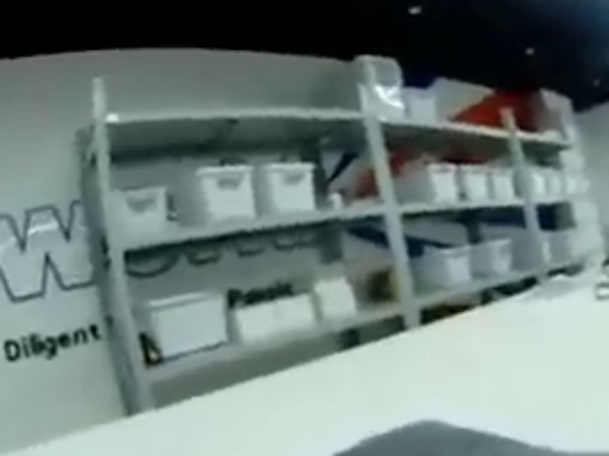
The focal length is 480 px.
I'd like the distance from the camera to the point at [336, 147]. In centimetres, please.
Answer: 340.2 centimetres
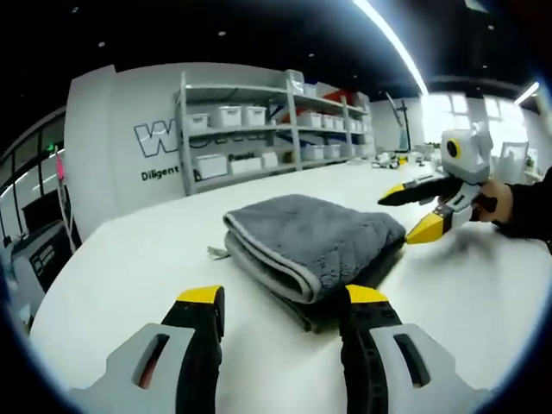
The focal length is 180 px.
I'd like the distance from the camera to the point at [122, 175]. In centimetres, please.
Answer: 164.5 centimetres
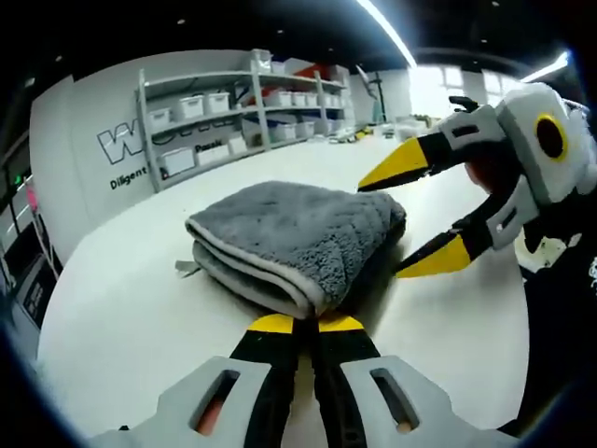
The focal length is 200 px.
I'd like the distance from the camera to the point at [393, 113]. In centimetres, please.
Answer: 470.6 centimetres
